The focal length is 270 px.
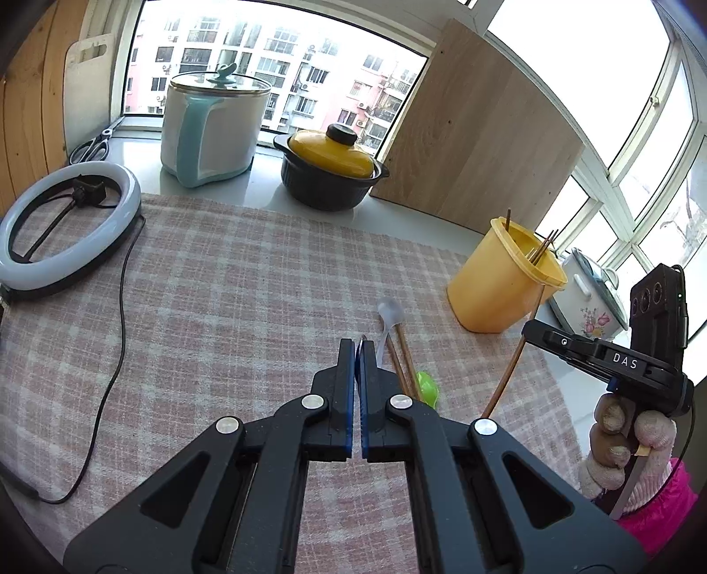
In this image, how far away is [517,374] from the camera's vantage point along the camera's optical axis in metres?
0.348

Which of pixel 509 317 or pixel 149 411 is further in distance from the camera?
pixel 509 317

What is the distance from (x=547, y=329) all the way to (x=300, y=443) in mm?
205

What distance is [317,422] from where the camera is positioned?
0.240ft

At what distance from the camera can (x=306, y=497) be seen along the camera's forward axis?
6.29 inches

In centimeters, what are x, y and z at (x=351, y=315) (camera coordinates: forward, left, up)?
(30.4, 0.3, -4.0)

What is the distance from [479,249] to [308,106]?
1.475 ft

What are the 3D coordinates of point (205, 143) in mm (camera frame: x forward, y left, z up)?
(286, 195, 177)

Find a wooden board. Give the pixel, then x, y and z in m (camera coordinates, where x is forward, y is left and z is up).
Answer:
(477, 145), at (0.484, -0.260, 0.284)

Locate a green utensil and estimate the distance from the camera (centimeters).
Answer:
[427,386], 26.9 centimeters

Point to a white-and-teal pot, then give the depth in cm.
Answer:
(213, 128), 27.8 cm

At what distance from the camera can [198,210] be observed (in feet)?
1.022

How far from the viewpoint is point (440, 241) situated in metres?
0.522

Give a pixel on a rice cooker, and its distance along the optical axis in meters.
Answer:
(587, 300), 0.443 meters

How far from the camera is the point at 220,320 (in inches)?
9.23

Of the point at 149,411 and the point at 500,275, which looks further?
the point at 500,275

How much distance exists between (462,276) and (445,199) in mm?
262

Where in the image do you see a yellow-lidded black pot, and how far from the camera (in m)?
(329, 169), 0.368 m

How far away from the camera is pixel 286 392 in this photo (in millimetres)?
217

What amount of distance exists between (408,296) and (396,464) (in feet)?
0.722

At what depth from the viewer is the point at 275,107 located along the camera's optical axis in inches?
18.84

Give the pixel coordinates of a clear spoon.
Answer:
(389,313)

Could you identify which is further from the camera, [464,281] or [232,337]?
[464,281]
